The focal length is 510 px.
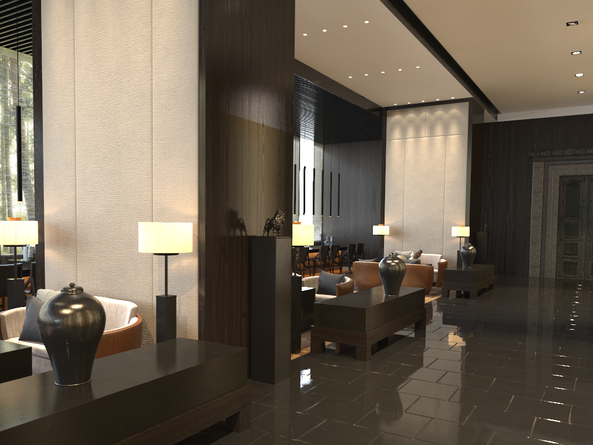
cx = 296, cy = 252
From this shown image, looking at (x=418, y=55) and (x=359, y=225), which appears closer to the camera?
(x=418, y=55)

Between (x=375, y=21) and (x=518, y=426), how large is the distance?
5.85 meters

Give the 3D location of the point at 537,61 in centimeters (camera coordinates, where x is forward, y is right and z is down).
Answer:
(947, 445, -354)

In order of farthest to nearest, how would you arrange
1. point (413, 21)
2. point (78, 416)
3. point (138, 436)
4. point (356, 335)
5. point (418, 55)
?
point (418, 55)
point (413, 21)
point (356, 335)
point (138, 436)
point (78, 416)

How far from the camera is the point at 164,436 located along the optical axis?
2.65 metres

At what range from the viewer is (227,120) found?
13.1 ft

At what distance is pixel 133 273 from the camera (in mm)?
4270

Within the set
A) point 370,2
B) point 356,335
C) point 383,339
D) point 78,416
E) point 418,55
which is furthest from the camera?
point 418,55

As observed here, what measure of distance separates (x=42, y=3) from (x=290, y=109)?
2.49 metres

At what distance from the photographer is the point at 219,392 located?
3.06m

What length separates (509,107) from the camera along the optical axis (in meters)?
13.2

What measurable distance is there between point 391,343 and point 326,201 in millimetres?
11259

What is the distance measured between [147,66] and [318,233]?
1291 centimetres

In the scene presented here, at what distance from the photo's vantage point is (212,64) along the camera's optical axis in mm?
3823

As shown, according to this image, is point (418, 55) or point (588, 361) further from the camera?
point (418, 55)

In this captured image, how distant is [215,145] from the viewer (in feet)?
12.8

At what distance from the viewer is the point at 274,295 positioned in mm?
4162

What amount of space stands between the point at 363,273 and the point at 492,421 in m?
6.74

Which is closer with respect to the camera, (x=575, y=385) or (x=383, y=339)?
(x=575, y=385)

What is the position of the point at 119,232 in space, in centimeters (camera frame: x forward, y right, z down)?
(434, -150, -18)

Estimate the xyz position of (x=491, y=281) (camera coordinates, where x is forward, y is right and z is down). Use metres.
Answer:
(10.61, 4.04, 0.59)

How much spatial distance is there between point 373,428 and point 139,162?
2.73 meters

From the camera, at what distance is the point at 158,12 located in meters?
4.01
